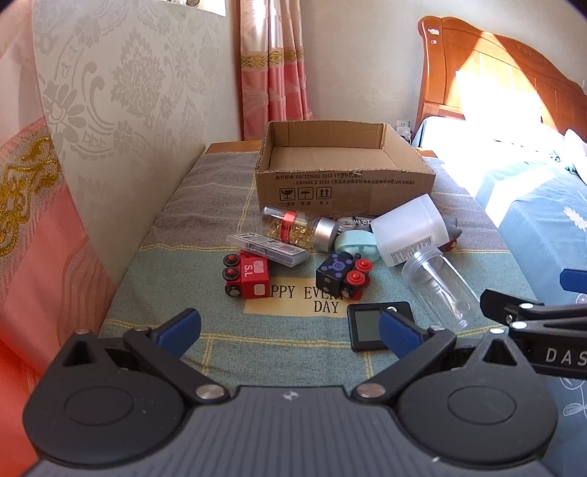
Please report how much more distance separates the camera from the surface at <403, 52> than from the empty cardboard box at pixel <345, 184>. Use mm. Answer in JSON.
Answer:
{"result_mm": 827}
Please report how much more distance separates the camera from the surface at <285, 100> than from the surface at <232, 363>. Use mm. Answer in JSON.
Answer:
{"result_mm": 834}
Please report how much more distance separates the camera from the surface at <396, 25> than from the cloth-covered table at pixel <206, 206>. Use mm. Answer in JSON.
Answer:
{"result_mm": 659}
